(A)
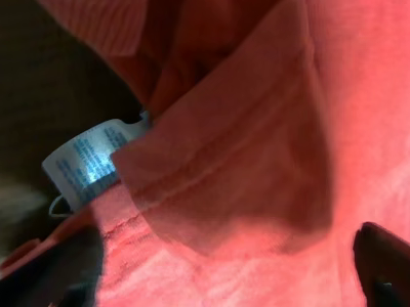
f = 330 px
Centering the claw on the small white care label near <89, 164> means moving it 3.9 centimetres to the left and 2.1 centimetres up.
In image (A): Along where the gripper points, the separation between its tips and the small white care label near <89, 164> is 0.8 centimetres.
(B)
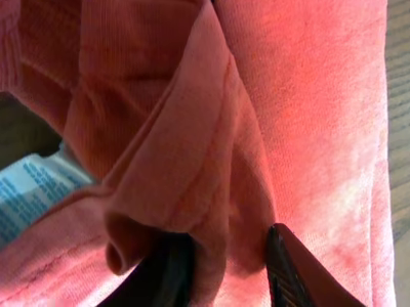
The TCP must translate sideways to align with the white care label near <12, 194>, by 5.8 centimetres to the left.
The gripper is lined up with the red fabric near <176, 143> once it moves 1.1 centimetres to the left and 3.4 centimetres up.
